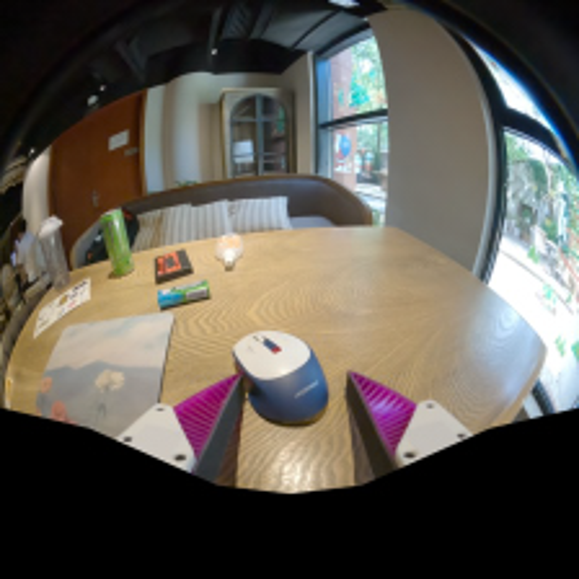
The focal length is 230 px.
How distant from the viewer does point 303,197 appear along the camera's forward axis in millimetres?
1412

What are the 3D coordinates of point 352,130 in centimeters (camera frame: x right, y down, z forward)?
(56.5, -142.2, 160.3)

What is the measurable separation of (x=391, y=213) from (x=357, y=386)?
1319 mm

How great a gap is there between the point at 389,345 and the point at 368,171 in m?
1.785

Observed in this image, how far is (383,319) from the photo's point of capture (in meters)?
0.283

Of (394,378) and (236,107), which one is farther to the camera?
(236,107)

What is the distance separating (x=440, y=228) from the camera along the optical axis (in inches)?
34.51

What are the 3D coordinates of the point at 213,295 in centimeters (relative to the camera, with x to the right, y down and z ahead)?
(-12.0, 1.1, 34.1)

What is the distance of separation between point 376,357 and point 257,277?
0.239m

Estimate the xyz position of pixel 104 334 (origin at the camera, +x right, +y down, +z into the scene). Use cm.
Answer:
(-28.2, 7.0, 24.9)

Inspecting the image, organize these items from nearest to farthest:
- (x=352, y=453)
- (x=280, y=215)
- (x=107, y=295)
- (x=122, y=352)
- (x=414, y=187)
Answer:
1. (x=352, y=453)
2. (x=122, y=352)
3. (x=107, y=295)
4. (x=414, y=187)
5. (x=280, y=215)

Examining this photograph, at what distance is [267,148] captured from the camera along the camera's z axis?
7.690ft

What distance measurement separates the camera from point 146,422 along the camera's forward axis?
0.075 metres

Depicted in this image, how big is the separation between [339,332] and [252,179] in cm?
139.0

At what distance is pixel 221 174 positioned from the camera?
2.562m

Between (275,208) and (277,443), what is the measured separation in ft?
4.181

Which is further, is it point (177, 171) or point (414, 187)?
point (177, 171)

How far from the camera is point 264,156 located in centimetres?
236.3

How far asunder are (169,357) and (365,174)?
1917mm

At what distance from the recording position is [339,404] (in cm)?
18.2

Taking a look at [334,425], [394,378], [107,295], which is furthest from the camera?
[107,295]

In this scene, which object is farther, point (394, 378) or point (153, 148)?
point (153, 148)

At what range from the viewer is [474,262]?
0.718m
